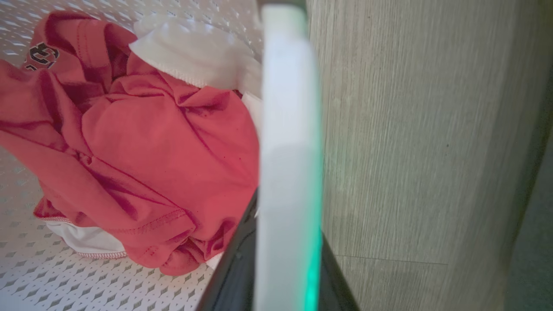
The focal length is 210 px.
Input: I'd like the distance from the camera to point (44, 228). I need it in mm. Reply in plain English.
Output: The z-distance from the camera to point (44, 228) is 217 millimetres.
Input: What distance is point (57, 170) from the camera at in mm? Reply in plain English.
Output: From the lens, point (57, 170) is about 169 millimetres away.
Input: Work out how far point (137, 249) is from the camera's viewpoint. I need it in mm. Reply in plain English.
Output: The depth of point (137, 249) is 192 millimetres.
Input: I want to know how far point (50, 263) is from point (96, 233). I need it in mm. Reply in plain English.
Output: The actual distance between point (50, 263) and point (96, 233) is close to 53 millimetres.
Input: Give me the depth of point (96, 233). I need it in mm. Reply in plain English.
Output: Along the camera's viewing axis, point (96, 233) is 213 millimetres out.
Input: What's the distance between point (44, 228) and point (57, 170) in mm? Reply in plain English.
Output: A straight line from point (44, 228) to point (57, 170) would be 106 millimetres long.
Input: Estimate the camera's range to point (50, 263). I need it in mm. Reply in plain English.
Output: The distance between the lens and point (50, 263) is 202 millimetres.
